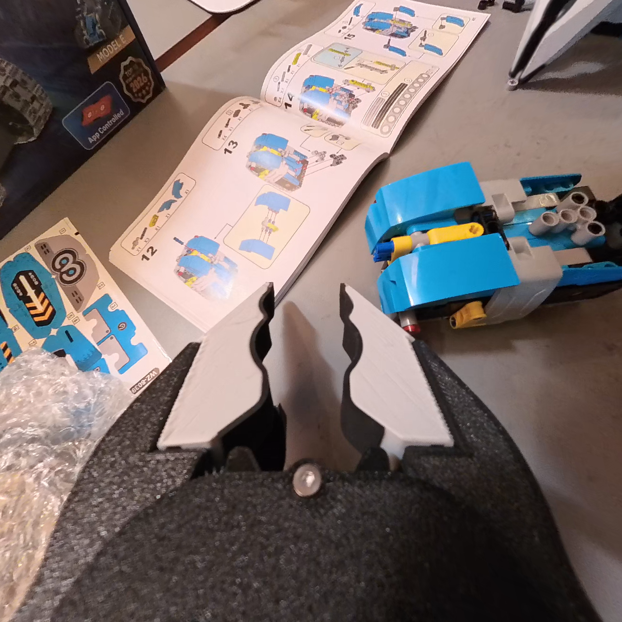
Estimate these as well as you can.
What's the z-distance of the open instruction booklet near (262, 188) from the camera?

0.183m.

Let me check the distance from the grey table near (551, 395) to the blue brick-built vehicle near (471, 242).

0.098m.

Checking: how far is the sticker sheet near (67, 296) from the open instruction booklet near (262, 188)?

0.157m.

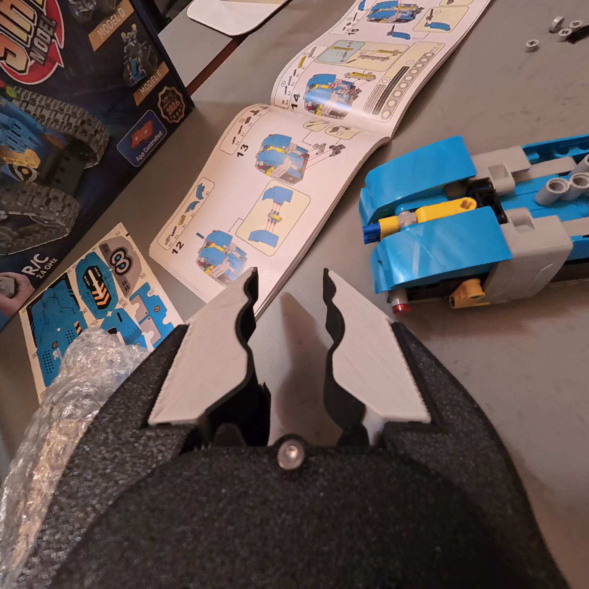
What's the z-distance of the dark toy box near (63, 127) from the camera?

0.201m.

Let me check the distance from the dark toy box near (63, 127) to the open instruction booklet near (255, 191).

0.166m.

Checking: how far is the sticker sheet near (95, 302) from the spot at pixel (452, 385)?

0.265m.

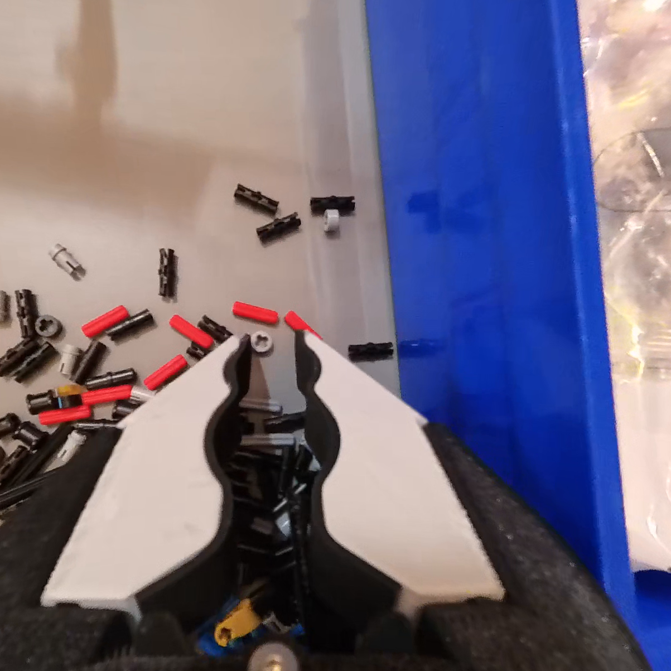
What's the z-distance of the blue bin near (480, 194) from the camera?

0.100m.

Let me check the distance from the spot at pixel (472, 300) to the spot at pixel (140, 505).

0.080m.

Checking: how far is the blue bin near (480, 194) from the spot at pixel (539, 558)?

0.069m.

